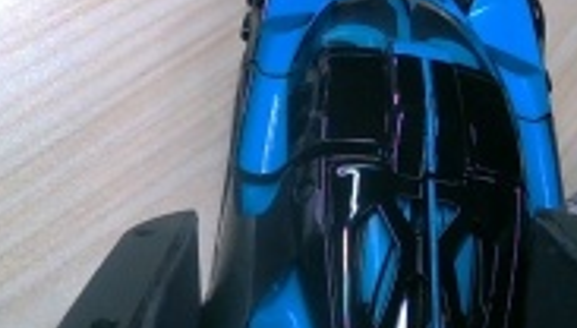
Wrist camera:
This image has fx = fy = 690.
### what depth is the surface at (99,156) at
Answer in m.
approx. 0.149m

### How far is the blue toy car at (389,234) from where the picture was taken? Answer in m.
approx. 0.091m

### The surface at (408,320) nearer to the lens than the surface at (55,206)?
yes

